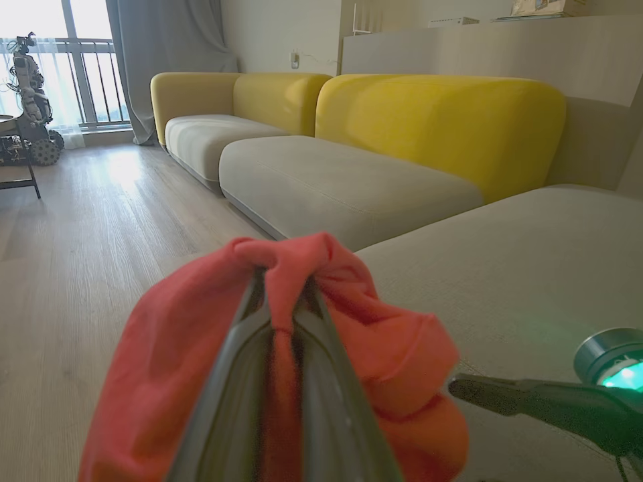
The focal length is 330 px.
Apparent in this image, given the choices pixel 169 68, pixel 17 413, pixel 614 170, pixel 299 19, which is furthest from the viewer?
pixel 169 68

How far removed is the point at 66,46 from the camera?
112.93 inches

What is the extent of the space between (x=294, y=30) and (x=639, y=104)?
2201 mm

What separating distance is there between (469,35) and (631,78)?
0.646m

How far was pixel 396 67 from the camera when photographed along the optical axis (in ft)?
5.878

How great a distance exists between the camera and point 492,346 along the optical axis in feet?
1.491

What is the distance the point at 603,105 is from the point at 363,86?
3.054ft

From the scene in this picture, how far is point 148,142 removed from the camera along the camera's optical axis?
10.589 ft

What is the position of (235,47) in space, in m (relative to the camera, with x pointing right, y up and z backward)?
(-0.908, 2.052, -3.330)

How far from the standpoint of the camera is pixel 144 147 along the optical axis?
3.132m

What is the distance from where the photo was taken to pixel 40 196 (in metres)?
1.789

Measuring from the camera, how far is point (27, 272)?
113.5 cm

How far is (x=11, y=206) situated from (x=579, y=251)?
8.198ft

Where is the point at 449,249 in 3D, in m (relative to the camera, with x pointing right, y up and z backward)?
(0.245, -0.016, -0.661)

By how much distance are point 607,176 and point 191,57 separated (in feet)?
11.584

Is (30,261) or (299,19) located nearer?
(30,261)

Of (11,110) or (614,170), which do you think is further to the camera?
(11,110)

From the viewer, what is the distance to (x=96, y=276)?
1.138m

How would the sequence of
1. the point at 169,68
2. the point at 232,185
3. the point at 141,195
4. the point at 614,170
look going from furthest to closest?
the point at 169,68 > the point at 141,195 > the point at 232,185 > the point at 614,170

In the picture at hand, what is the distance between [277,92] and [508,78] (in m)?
1.478

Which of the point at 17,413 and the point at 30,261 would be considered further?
the point at 30,261

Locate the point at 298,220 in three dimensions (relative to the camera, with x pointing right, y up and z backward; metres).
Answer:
(-0.083, 0.071, -1.146)

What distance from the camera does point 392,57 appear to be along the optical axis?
1802 millimetres
